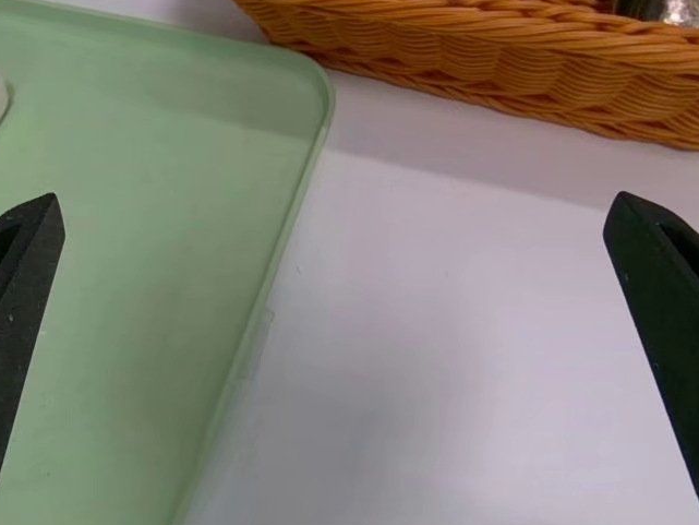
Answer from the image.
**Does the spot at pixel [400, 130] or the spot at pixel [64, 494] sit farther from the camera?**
spot at pixel [400, 130]

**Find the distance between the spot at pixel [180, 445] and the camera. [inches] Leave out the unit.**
10.7

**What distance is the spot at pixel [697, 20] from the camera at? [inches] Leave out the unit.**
12.2

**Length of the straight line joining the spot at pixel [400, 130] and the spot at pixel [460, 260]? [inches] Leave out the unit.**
2.8

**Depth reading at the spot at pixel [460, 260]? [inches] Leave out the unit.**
12.1

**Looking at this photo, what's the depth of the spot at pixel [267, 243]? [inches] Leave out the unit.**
12.2

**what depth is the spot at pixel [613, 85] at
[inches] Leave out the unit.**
11.3

